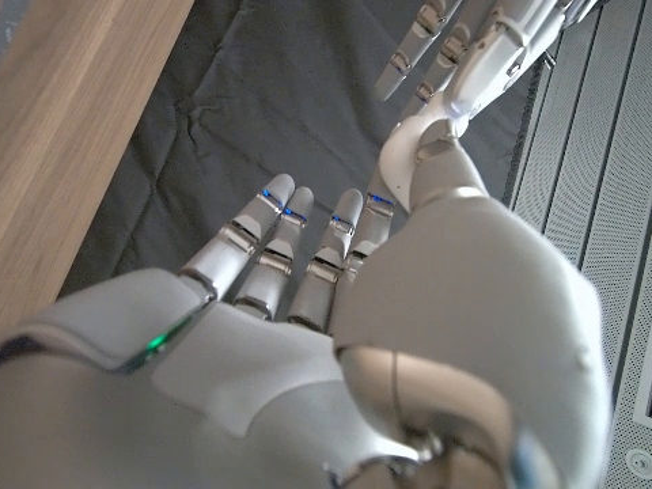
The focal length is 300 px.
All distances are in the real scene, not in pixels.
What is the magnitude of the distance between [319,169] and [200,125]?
216 millimetres

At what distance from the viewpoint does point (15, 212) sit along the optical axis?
0.875ft

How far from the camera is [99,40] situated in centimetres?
29.0

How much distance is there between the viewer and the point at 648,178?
108.8 centimetres

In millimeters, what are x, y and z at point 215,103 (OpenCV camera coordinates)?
(-182, -213, 504)

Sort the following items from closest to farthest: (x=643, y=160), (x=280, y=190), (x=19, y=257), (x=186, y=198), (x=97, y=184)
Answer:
1. (x=280, y=190)
2. (x=19, y=257)
3. (x=97, y=184)
4. (x=186, y=198)
5. (x=643, y=160)

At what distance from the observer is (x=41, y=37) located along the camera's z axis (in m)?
0.225

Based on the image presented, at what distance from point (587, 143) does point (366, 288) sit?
177.3cm

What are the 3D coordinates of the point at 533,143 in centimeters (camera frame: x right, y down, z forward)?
(109.6, -49.2, 161.9)

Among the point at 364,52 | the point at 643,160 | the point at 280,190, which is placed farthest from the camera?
the point at 643,160

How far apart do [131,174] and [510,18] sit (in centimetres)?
47.8

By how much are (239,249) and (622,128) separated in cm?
167.5

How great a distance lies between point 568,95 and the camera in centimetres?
151.6

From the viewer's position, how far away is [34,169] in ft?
0.882

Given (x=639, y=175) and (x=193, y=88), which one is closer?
(x=193, y=88)

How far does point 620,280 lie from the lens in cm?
109.7

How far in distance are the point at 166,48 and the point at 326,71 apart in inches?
11.13

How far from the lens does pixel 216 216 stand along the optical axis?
0.497 meters

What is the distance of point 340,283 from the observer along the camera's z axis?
0.122 meters

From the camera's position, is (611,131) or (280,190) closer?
(280,190)

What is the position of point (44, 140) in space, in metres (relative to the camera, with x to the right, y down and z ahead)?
(-0.248, -0.084, 0.268)

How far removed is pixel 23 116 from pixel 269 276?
26.1 centimetres

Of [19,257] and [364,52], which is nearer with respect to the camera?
[19,257]
